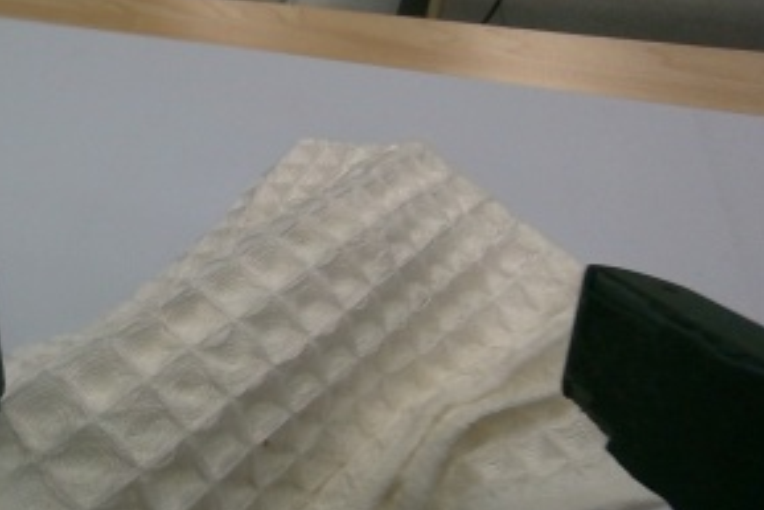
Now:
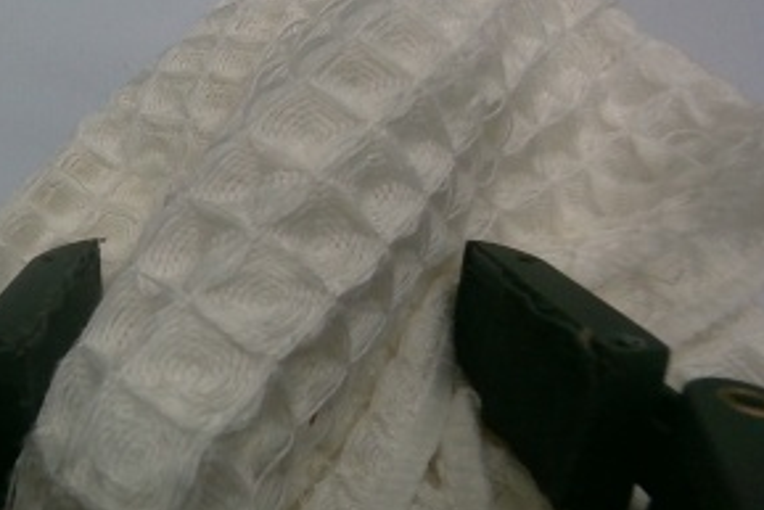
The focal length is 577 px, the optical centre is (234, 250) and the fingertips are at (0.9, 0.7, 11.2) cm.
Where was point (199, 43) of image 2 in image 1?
[220, 233]
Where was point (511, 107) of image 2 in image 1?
[424, 259]
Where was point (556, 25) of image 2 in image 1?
[456, 211]
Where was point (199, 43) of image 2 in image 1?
[220, 233]
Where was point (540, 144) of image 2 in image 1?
[458, 284]
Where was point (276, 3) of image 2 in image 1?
[271, 205]
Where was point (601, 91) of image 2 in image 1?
[495, 251]
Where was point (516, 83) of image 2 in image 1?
[424, 246]
